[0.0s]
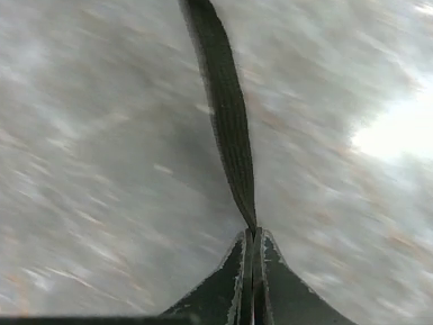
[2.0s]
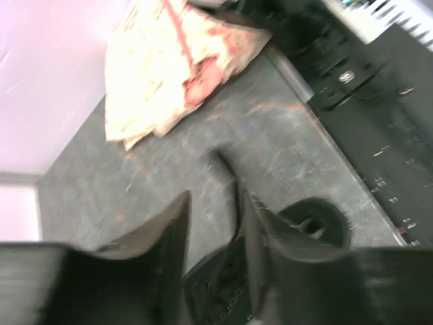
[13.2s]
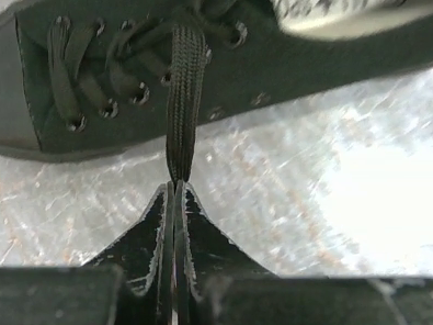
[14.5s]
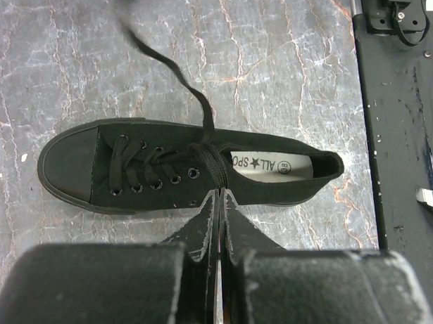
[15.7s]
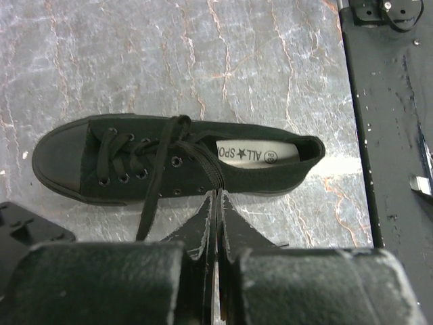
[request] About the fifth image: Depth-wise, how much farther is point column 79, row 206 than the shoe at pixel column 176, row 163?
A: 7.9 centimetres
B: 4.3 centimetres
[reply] B
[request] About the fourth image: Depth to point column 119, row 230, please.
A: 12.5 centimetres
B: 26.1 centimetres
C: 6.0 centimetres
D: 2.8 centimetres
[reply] B
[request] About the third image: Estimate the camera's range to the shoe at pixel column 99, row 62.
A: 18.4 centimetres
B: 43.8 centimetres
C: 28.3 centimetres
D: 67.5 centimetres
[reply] A
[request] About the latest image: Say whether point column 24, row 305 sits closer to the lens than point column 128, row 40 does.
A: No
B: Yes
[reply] B
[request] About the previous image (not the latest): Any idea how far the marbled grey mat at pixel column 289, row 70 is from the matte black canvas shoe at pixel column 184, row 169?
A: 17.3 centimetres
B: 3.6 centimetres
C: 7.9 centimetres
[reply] A
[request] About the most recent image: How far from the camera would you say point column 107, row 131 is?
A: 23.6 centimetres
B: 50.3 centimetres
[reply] A
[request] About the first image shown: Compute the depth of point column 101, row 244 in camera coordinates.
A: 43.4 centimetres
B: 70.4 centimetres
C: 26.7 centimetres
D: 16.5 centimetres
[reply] D
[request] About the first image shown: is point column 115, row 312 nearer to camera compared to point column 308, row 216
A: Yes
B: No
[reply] B
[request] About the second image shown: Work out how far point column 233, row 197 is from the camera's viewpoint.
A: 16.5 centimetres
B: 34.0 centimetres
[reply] B
